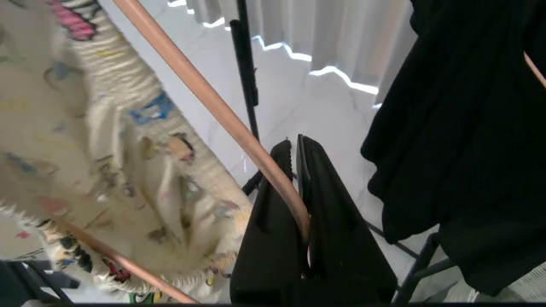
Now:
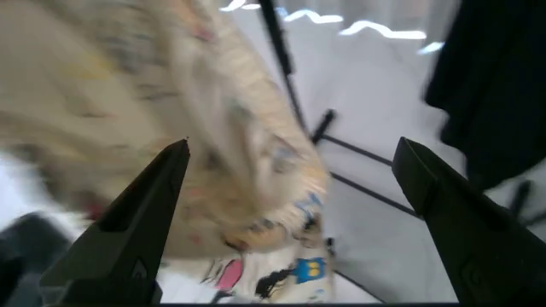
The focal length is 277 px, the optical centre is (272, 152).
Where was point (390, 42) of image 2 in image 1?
[350, 90]
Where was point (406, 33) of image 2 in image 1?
[364, 87]
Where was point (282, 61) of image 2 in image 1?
[248, 94]
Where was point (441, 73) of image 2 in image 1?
[377, 135]
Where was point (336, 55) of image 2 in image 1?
[302, 91]
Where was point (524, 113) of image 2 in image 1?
[422, 186]
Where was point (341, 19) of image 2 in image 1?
[312, 60]
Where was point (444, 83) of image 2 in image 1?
[379, 143]
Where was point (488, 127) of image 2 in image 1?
[400, 190]
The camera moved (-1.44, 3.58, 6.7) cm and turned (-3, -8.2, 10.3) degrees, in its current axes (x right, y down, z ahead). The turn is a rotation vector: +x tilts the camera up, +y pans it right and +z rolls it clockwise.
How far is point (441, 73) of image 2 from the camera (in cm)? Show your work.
Match in image 1: (377, 135)
Lens distortion: small
Corrected for the turn = (377, 135) rotated by (3, 8.2, -10.3) degrees = (419, 95)
Shift in x = 419 − 441 = -22 px
Pixels from centre = 419 − 272 = 147 px
Depth = (focal length × move right − pixels from centre × move ahead) / shift = (277 × (-1.44) − 147 × 6.7) / (-22) = (-398.88 − 984.9) / (-22) = -1383.78 / (-22) = 62.9 cm
